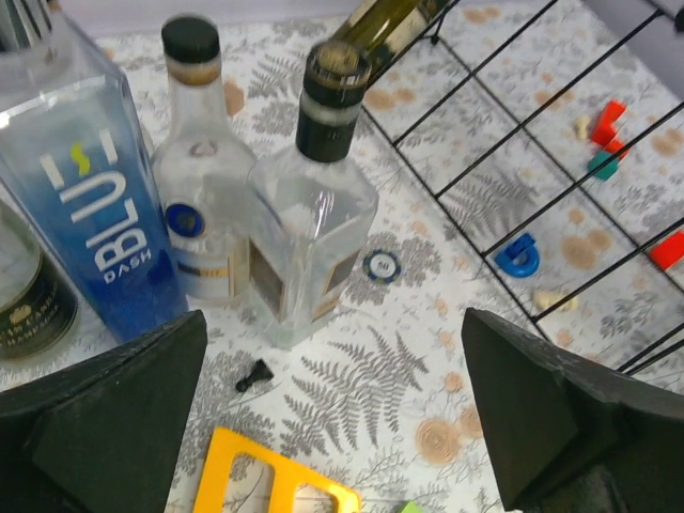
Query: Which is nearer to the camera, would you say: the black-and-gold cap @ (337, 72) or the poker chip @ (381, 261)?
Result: The black-and-gold cap, by the look of it.
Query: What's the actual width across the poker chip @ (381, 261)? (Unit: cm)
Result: Maybe 3.9 centimeters.
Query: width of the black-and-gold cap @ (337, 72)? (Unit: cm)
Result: Around 2.7 centimeters, I'd say.
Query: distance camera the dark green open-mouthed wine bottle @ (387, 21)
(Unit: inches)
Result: Maybe 20.9 inches.
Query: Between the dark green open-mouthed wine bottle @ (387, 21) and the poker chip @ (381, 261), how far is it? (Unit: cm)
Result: Roughly 28.2 centimeters in a straight line.
